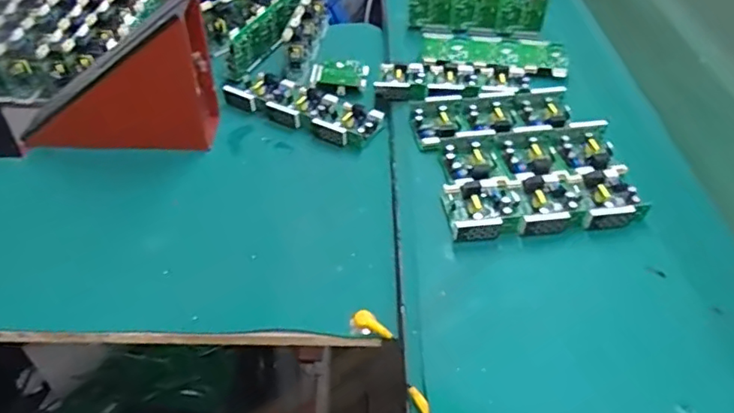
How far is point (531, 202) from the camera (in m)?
0.58
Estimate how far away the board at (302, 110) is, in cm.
74.0
